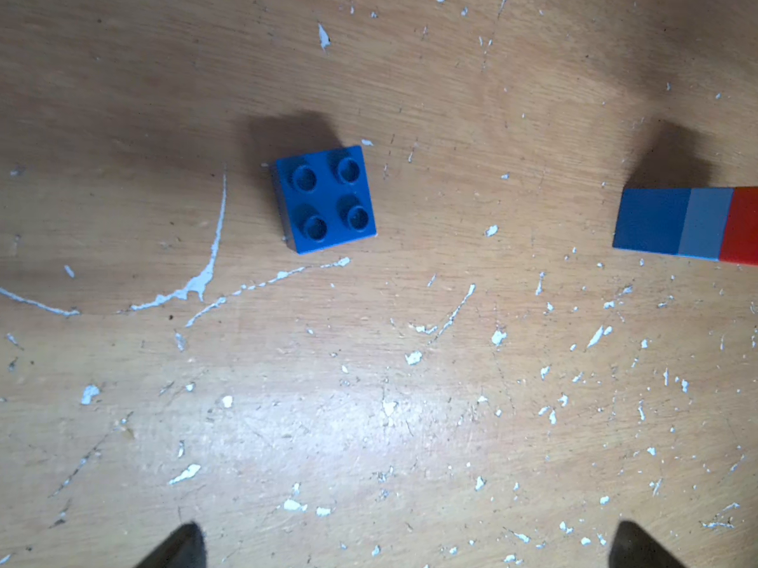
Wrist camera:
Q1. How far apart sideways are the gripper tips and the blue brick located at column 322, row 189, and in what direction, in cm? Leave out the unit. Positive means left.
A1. +2.7

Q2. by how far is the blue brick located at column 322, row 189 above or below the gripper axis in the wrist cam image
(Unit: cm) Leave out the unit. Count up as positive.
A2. +5.2

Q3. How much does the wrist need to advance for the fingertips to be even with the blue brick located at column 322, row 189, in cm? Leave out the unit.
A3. 9.2

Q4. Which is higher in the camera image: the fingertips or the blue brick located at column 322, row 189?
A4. the blue brick located at column 322, row 189

